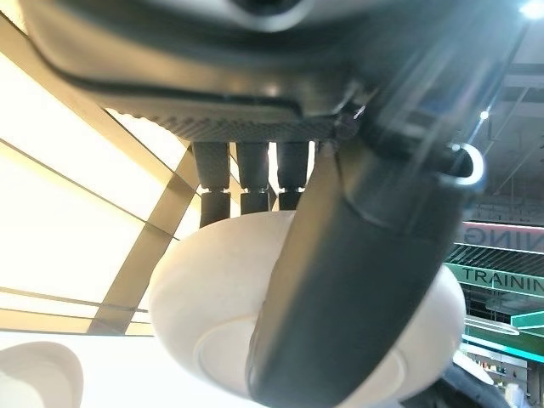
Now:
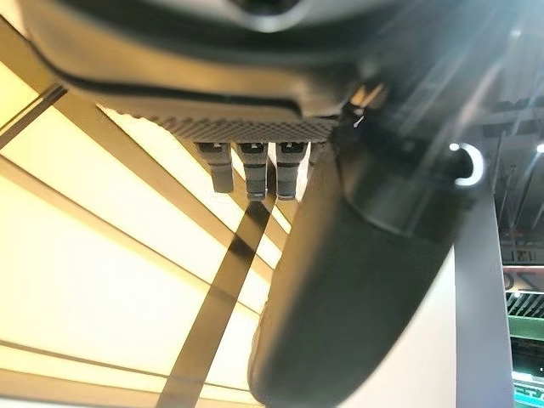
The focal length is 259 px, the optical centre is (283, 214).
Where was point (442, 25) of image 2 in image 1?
on the gripper
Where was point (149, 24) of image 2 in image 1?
on the gripper
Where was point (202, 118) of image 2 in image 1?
on the gripper
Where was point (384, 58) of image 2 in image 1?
on the gripper
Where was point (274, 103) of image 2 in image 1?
on the gripper
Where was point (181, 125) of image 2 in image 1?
on the gripper
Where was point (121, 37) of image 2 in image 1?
on the gripper
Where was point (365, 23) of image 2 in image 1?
on the gripper
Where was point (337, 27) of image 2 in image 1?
on the gripper
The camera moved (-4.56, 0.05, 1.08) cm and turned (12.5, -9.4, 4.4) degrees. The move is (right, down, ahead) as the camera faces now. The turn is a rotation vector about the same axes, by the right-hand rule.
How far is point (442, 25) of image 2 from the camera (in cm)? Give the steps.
In image 1: it moves with the camera, so can't triangulate
Depth ≈ 4.5 cm
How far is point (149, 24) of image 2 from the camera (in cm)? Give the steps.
In image 1: it moves with the camera, so can't triangulate
Depth ≈ 4.6 cm
